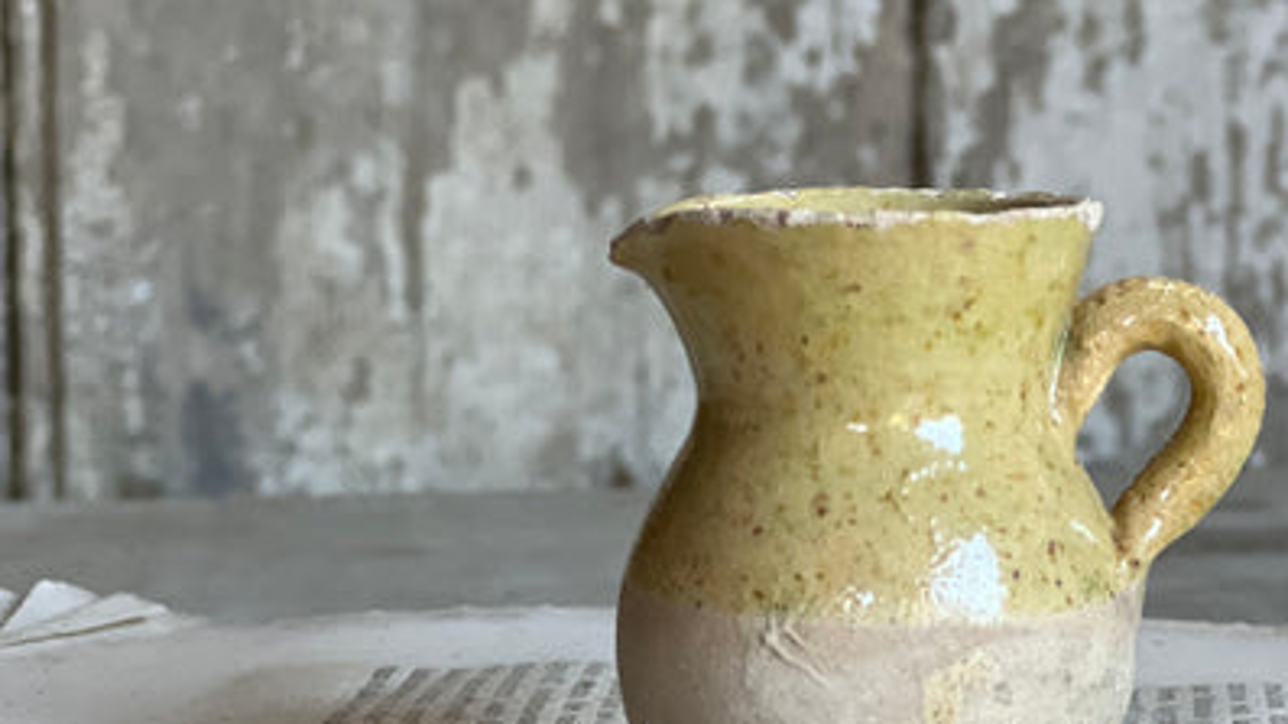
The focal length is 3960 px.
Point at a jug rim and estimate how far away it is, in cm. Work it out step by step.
Position in the image: (877, 209)
Edge pixels: (624, 232), (1101, 206)
Size in the image = √((1101 − 624)² + (232 − 206)²) = 478 px
Physical size ≈ 5.5 cm
Depth = focal length × physical size / size in the image = 3960 × 5.5 / 478 = 45.6 cm
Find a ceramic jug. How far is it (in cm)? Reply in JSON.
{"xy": [900, 547], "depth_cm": 43.5}
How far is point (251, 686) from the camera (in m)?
0.547
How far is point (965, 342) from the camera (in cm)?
44.0
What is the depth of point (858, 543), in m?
0.435
